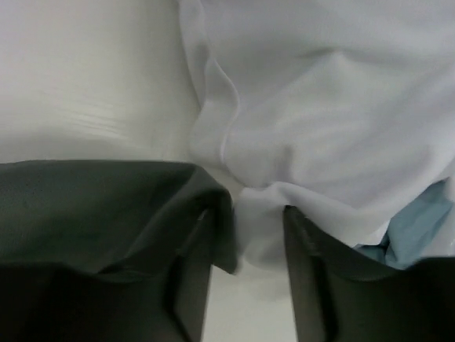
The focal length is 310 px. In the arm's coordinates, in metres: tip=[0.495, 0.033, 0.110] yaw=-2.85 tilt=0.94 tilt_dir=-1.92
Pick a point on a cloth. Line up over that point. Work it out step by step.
Cloth: pixel (349, 94)
Spot straight below the gripper: (248, 211)
Offset right in the image: about 0.039 m
Offset up in the image: about 0.055 m
Image right, in the arm's axes = (cos(yaw), sin(yaw)) = (cos(-2.85), sin(-2.85)) = (-0.958, -0.287)
Image up, in the arm's axes = (-sin(yaw), cos(yaw)) = (0.287, -0.958)
Move = offset right * image right + offset up * image up = 0.039 * (-0.958, -0.287) + 0.055 * (0.287, -0.958) = (-0.022, -0.064) m
Target = tip + move = (0.495, 0.033) + (-0.022, -0.064) = (0.473, -0.031) m
Length of the move = sqrt((-0.022)^2 + (-0.064)^2) = 0.068 m
Lined up before moving (within 0.02 m)? 0.068 >= 0.02, so no
